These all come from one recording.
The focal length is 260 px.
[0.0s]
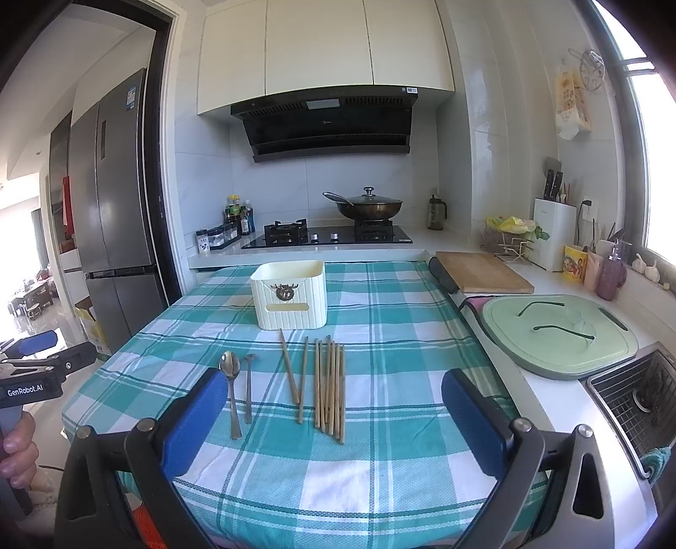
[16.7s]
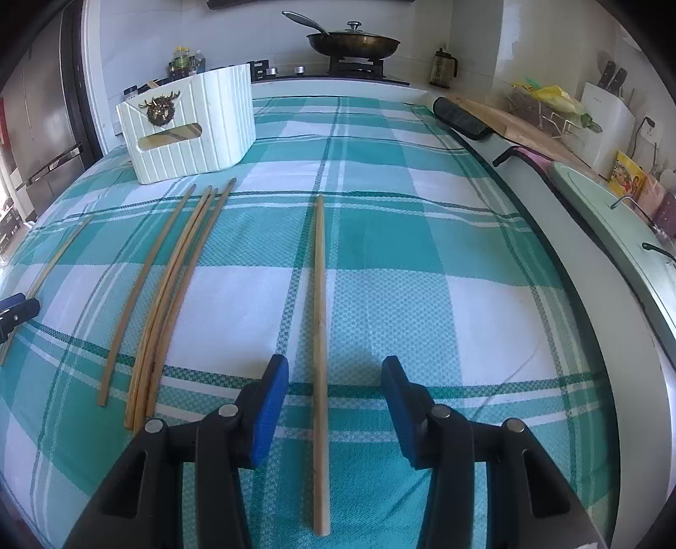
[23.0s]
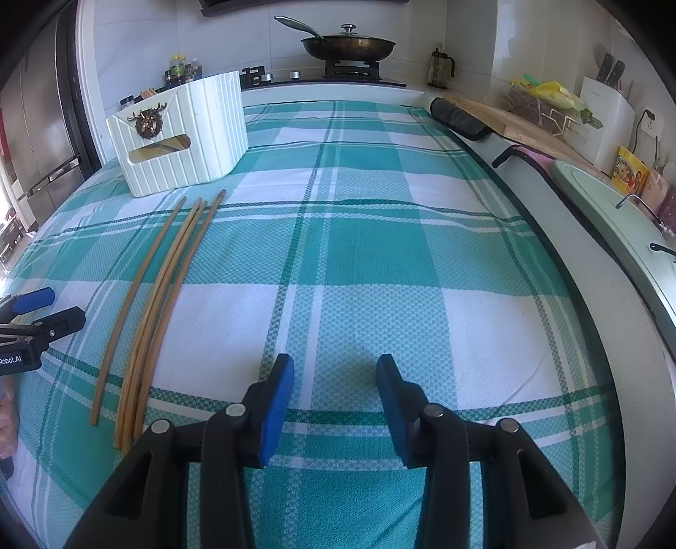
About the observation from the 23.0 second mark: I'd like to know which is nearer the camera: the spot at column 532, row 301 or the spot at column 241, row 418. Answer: spot at column 241, row 418
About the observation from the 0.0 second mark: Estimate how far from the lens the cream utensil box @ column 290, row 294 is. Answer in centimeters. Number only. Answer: 54.3
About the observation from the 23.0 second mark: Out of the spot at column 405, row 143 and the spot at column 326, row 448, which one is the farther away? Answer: spot at column 405, row 143
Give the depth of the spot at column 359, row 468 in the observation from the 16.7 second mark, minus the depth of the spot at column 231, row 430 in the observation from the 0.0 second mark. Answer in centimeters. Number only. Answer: -22.2
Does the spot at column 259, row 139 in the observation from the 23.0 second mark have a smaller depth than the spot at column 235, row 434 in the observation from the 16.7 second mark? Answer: nope
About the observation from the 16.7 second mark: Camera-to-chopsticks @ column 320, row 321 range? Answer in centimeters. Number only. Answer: 14.1
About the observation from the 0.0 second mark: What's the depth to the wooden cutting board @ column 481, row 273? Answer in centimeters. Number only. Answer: 62.9
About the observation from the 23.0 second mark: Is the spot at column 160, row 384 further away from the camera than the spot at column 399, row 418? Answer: yep
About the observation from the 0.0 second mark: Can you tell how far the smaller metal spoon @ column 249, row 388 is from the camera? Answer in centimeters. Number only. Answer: 39.9
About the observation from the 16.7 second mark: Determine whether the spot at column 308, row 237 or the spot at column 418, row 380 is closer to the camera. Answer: spot at column 418, row 380
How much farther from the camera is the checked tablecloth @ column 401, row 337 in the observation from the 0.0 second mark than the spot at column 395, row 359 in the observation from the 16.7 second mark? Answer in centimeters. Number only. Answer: 41.3
